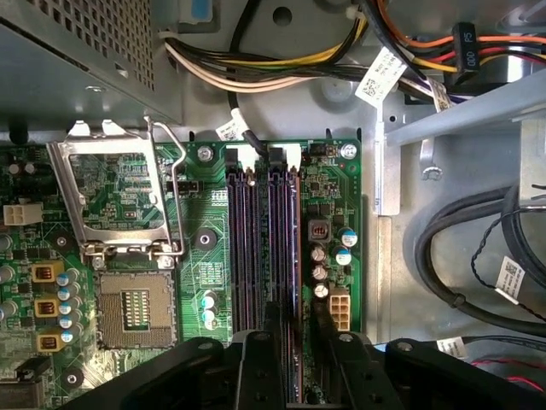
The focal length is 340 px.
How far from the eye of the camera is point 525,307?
6.83 inches

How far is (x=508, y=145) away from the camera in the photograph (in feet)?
0.595

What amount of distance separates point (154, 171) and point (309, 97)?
0.288 feet

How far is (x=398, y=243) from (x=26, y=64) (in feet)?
0.582

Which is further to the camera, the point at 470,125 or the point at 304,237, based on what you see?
the point at 304,237

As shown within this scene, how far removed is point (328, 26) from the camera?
174 mm

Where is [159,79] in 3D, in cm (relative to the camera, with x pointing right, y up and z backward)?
(-4.9, 5.5, -14.5)

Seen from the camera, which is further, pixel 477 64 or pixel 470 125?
pixel 477 64

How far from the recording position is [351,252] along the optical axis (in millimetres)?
175

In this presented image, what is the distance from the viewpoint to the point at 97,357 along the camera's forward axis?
0.180m

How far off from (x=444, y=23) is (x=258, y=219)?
0.119 m

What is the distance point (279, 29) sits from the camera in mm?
174

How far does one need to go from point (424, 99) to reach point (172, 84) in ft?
0.405

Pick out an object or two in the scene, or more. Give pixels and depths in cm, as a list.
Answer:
- empty processor socket [132,308]: 17.7 cm

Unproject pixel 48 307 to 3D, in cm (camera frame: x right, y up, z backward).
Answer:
(-11.5, -5.1, -17.1)

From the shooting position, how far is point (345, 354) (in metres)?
0.098

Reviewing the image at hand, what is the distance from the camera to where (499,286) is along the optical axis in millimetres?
177

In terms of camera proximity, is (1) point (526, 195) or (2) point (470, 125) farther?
(1) point (526, 195)
